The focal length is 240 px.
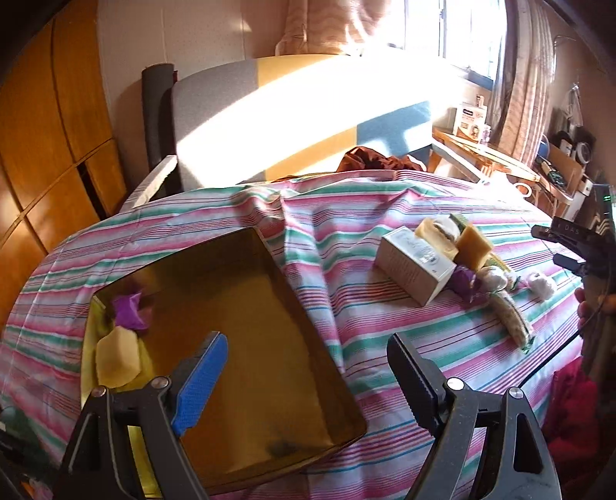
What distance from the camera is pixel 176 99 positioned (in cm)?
67.4

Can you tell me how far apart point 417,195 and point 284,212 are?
304 millimetres

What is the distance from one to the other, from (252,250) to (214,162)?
0.741m

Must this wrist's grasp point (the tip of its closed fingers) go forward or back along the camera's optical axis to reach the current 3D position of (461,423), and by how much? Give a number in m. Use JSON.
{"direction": "back", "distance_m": 0.083}

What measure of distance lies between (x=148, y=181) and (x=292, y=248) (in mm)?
671

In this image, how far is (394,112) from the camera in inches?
30.83

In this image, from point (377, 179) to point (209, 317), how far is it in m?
0.450

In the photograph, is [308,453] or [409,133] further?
[409,133]

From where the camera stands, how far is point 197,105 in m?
0.706

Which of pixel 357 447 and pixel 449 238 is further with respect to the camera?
pixel 449 238

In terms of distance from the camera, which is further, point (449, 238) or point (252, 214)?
point (252, 214)

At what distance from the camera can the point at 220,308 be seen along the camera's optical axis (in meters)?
0.285

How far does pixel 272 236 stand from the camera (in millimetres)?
366

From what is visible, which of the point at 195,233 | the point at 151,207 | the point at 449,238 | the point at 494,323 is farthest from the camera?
the point at 151,207

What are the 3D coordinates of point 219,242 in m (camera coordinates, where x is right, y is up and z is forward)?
(-0.116, 0.036, 0.301)

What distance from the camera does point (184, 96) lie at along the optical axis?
26.57 inches

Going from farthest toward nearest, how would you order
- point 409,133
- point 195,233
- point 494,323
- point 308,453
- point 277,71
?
point 409,133 > point 277,71 > point 195,233 > point 494,323 > point 308,453

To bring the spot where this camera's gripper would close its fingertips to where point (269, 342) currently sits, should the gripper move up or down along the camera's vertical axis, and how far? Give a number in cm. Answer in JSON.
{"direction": "down", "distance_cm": 4.7}

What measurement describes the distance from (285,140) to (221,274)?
0.729 meters

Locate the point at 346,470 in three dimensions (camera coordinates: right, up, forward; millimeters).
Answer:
(36, -182, 154)

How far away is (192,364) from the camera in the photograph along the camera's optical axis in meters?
0.079

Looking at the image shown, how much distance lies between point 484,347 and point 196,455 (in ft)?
1.168

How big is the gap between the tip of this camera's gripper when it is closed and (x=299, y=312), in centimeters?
10.9

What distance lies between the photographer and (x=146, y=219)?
1.403 ft

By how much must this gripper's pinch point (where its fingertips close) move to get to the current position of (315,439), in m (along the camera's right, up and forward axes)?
(0.009, -0.125, 0.050)

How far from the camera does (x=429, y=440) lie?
0.162m

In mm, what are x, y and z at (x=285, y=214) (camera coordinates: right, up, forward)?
(-34, 88, 373)
